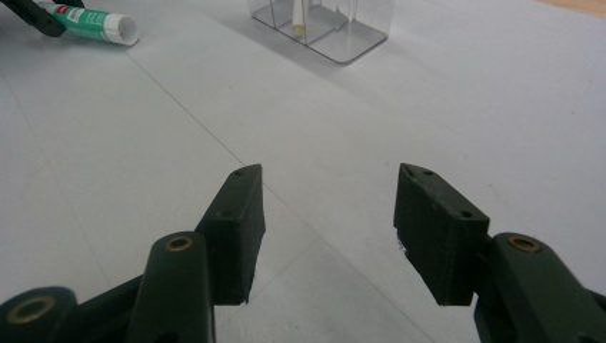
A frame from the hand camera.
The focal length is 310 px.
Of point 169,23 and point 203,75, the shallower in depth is point 203,75.
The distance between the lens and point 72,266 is 6.3 inches.
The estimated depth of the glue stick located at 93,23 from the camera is 10.6 inches.
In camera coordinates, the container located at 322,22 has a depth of 9.5 inches.
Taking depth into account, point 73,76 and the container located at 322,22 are 8.4 inches apart.
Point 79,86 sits 10.0 inches from the camera.
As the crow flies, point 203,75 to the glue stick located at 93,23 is 4.6 inches.
